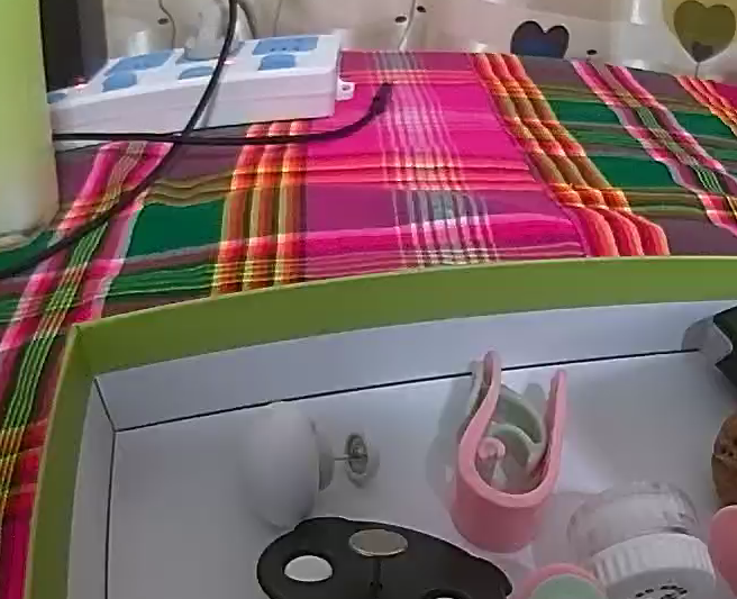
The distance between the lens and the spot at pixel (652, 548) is 4.3 inches.
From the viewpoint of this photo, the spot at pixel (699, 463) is 6.2 inches away.
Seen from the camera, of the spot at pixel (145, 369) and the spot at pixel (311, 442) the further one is the spot at pixel (145, 369).
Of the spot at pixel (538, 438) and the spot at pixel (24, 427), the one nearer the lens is the spot at pixel (538, 438).
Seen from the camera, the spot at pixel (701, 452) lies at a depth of 6.3 inches.
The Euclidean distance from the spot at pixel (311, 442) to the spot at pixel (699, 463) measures 3.9 inches.
